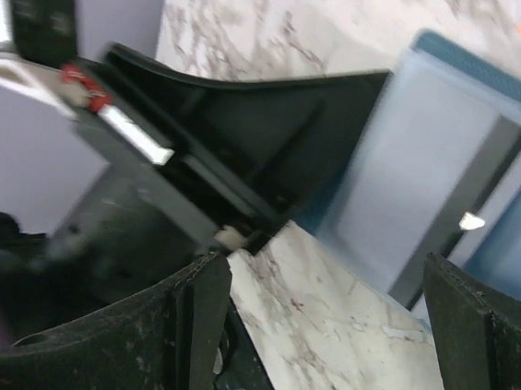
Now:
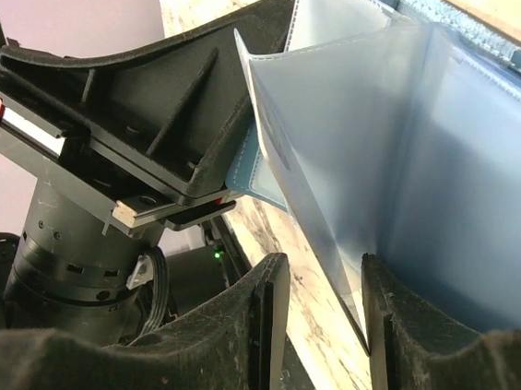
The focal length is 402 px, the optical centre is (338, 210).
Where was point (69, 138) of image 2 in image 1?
[176, 152]
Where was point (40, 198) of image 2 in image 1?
[109, 198]
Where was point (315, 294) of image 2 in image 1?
[317, 322]
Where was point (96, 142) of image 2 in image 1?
[193, 158]
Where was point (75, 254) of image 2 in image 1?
[127, 258]
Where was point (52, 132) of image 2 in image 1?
[159, 141]
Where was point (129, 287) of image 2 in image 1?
hidden
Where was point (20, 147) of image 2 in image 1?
[113, 147]
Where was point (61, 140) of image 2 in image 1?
[168, 152]
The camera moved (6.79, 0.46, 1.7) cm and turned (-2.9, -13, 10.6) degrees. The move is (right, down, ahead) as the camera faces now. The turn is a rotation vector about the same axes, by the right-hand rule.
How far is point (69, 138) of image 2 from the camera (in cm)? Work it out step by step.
Same point in image 1: (176, 152)
Lens distortion: small
Corrected for the turn = (176, 152) rotated by (2.9, 13, -10.6) degrees = (264, 157)
Parallax in x = 264 - 69 = 195 px
Pixels from centre = 264 - 338 = -74 px
Depth = (focal length · move right - pixels from centre · move ahead) / parallax = (402 · 6.79 - (-74) · 1.7) / 195 = (2729.58 - (-125.8)) / 195 = 2855.38 / 195 = 14.6 cm
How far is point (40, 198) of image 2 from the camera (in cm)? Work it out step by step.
Same point in image 1: (109, 198)
Lens distortion: small
Corrected for the turn = (109, 198) rotated by (2.9, 13, -10.6) degrees = (217, 210)
Parallax in x = 217 - 40 = 177 px
Pixels from centre = 217 - 338 = -121 px
Depth = (focal length · move right - pixels from centre · move ahead) / parallax = (402 · 6.79 - (-121) · 1.7) / 177 = (2729.58 - (-205.7)) / 177 = 2935.28 / 177 = 16.6 cm
